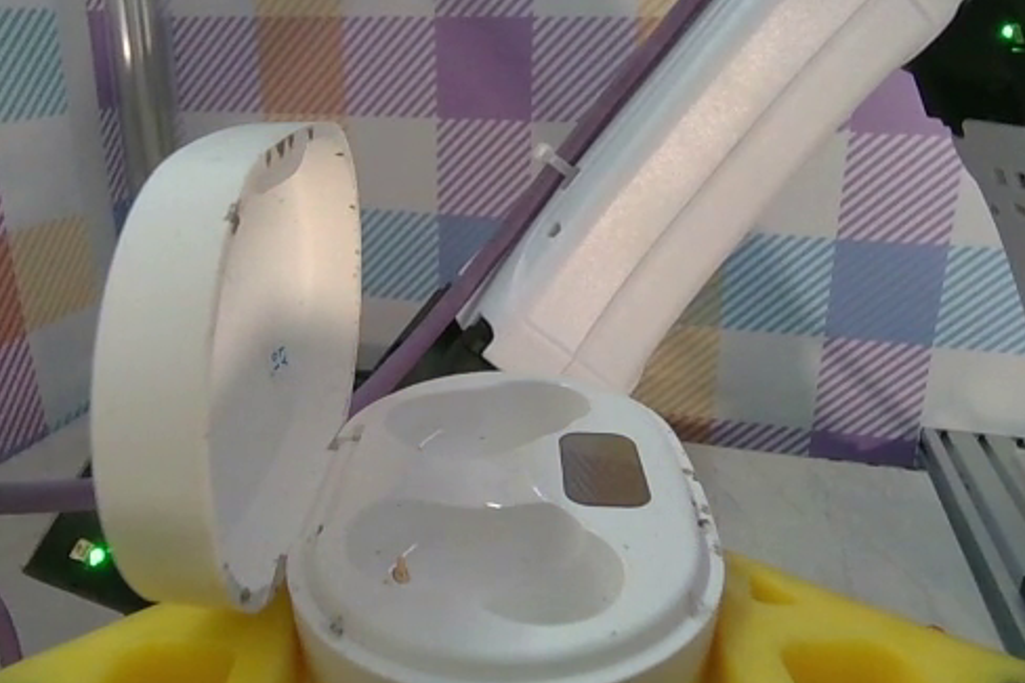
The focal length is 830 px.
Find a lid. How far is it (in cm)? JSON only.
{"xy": [198, 438], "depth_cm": 5.6}
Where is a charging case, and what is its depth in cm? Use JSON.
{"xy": [492, 547], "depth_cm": 6.9}
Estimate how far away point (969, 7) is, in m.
0.263
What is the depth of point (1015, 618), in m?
0.481
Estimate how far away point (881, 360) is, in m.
0.707
